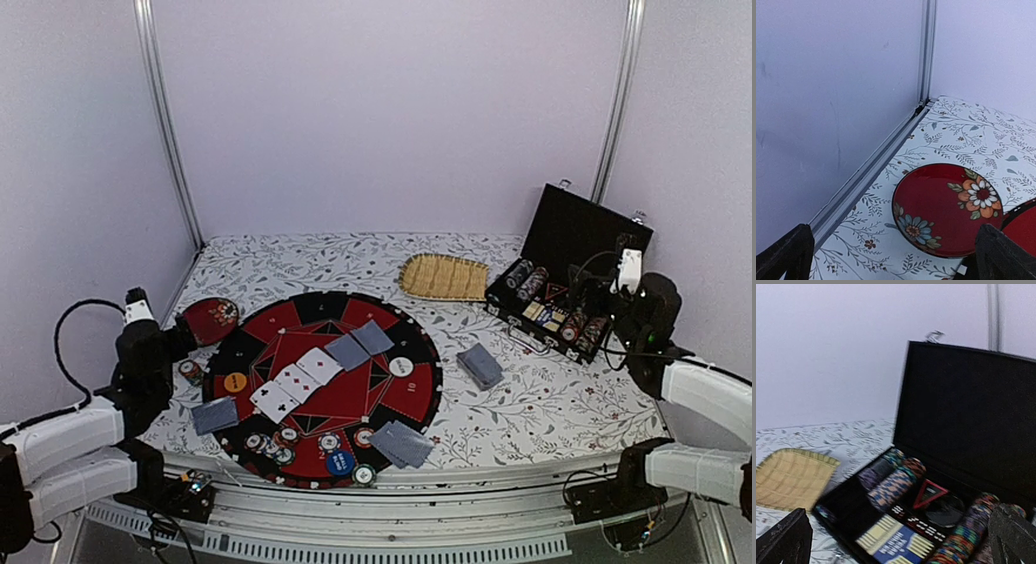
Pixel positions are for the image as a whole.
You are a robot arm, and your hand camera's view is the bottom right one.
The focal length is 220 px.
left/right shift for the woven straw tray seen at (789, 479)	22.7 cm to the left.
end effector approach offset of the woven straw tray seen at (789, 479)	23.8 cm.
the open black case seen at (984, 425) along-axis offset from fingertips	20.6 cm.
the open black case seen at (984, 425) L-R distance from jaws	13.1 cm to the right.
